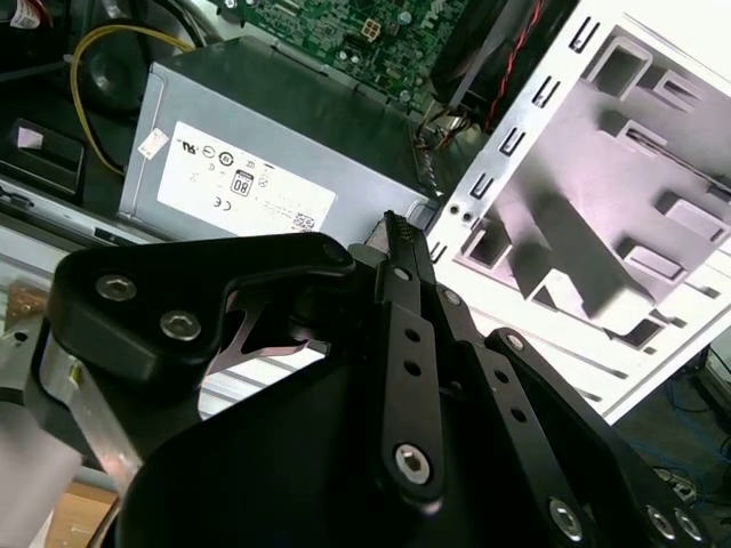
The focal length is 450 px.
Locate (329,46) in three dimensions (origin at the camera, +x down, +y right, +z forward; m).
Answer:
(-0.154, -0.024, 0.308)

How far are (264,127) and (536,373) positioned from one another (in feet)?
0.501

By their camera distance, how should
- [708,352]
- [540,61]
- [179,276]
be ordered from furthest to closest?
1. [708,352]
2. [540,61]
3. [179,276]

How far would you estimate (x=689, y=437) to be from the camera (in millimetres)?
1733

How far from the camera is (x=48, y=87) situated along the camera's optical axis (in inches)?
12.79

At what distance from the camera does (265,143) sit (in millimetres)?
203

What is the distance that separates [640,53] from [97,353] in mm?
334

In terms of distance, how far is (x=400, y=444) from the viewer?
2.60 inches

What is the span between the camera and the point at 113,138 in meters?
0.328

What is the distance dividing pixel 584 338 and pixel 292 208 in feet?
1.190

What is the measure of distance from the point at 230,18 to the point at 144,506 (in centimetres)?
33.4

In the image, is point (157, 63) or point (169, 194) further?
point (169, 194)

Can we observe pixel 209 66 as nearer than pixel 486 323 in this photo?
Yes

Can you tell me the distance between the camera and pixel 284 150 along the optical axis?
8.03 inches

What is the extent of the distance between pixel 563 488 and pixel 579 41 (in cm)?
15.6

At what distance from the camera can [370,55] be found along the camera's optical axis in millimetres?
310

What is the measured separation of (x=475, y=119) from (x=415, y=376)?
5.96 inches

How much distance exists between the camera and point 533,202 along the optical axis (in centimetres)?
37.2

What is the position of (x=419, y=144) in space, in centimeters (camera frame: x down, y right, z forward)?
(-7.6, 3.3, 27.0)

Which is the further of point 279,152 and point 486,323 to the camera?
point 486,323

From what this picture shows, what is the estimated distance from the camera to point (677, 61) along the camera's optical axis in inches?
12.38

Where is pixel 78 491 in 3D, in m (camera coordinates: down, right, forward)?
(0.399, -0.518, 0.809)

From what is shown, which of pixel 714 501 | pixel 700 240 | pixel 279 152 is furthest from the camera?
pixel 714 501
